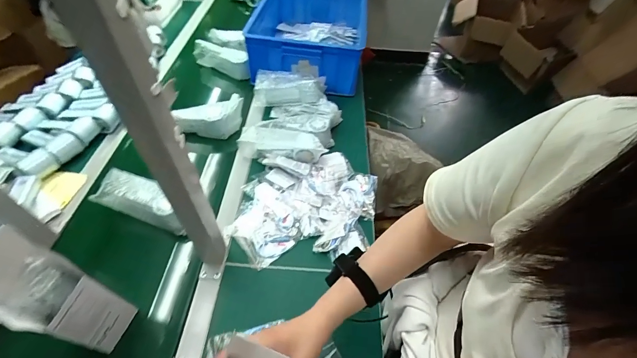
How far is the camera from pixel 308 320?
36.9 cm

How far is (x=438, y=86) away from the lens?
2331 millimetres

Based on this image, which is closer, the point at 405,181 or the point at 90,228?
the point at 90,228

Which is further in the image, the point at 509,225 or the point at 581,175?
the point at 509,225

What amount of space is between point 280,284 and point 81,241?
0.434 metres

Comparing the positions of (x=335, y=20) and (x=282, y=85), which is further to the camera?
(x=335, y=20)

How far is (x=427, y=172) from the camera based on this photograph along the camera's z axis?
130.5 cm

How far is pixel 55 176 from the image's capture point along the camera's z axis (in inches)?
27.36

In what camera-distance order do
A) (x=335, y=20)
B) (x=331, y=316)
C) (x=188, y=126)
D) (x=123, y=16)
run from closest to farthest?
(x=123, y=16) → (x=331, y=316) → (x=188, y=126) → (x=335, y=20)

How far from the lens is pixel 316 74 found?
894mm

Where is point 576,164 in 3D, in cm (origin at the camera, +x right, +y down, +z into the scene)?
(15.4, -0.9, 18.2)

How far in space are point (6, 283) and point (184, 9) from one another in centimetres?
140.5

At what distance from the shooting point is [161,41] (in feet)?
3.347

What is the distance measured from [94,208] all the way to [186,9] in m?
1.162

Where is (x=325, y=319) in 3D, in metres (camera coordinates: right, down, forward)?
(0.009, 0.170, 0.368)

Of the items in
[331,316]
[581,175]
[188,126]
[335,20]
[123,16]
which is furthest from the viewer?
[335,20]

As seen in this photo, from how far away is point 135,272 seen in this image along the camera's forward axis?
0.714 meters

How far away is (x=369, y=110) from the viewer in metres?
1.989

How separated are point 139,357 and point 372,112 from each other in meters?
1.721

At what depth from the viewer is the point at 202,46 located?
96.7cm

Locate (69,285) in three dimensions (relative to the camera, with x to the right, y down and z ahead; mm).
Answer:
(-346, 147, 422)

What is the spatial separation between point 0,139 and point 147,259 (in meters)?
0.448

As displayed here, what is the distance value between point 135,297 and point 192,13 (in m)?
1.280
